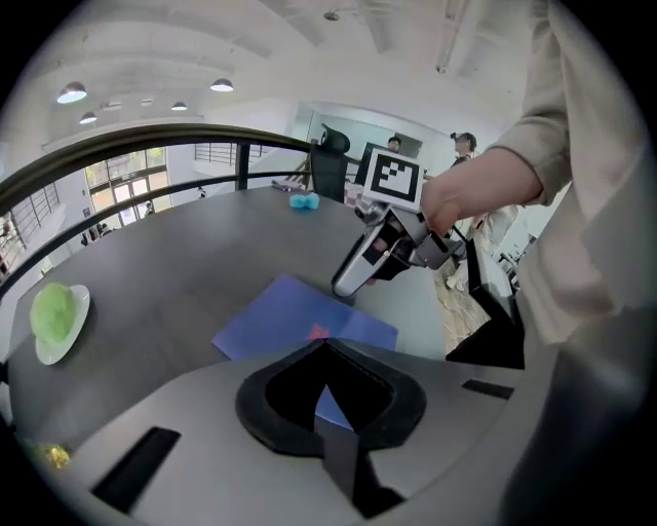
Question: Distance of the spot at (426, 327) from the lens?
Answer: 25cm

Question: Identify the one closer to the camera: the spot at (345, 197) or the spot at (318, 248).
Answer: The spot at (318, 248)

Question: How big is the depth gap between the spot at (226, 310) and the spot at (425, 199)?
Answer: 3cm

